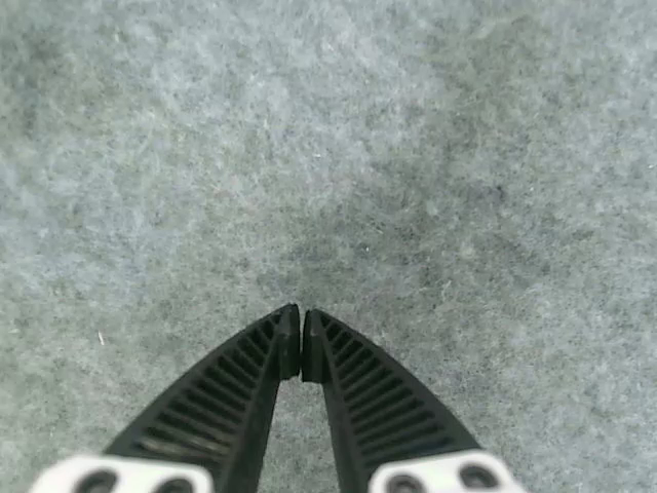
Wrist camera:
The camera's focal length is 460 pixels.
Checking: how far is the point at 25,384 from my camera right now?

13.7cm.

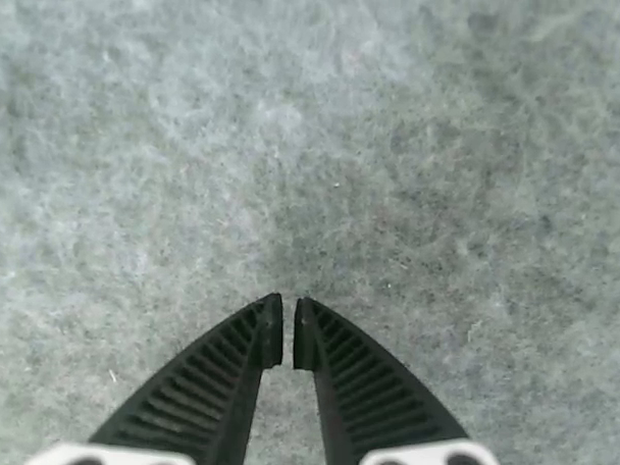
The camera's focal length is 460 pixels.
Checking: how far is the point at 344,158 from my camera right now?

12.4cm.

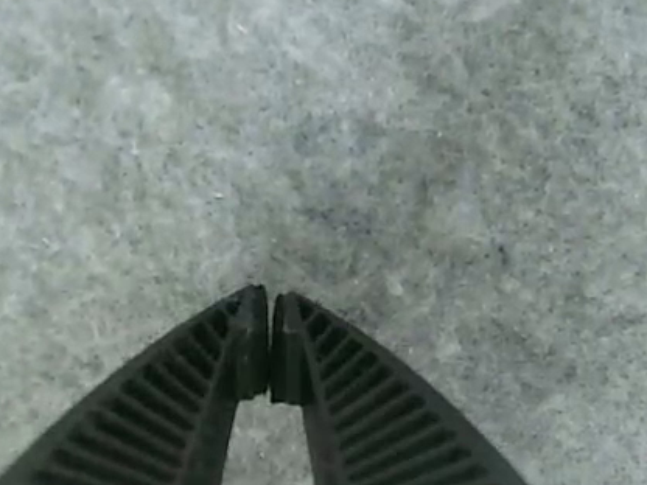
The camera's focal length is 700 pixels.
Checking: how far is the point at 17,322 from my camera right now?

13.5cm.

